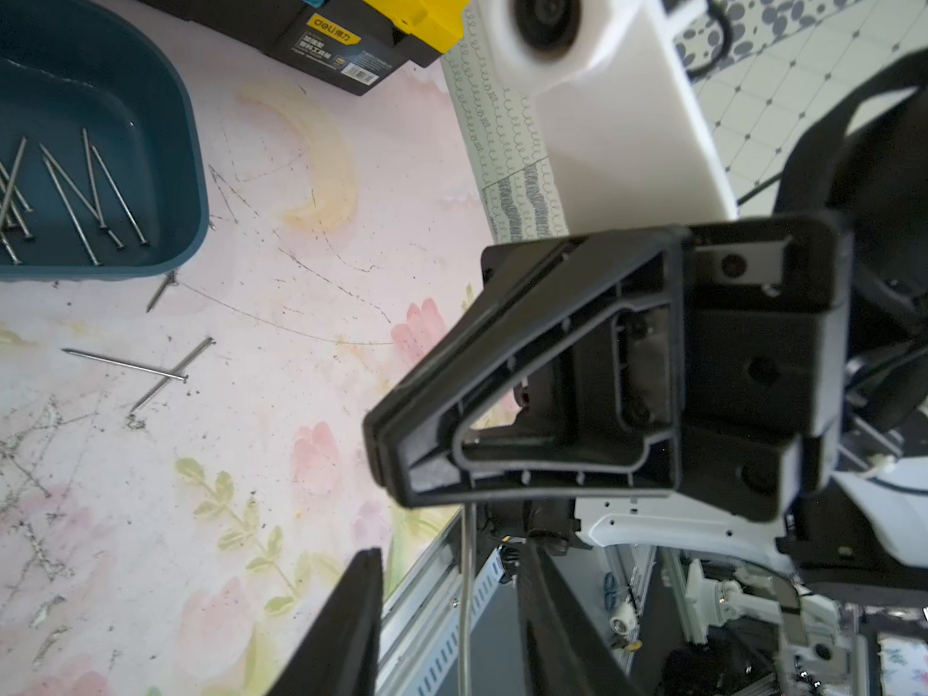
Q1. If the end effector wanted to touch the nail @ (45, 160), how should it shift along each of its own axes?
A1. Left by 27.1cm, then up by 6.5cm, then forward by 23.4cm

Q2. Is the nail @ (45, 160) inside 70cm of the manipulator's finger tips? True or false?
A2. True

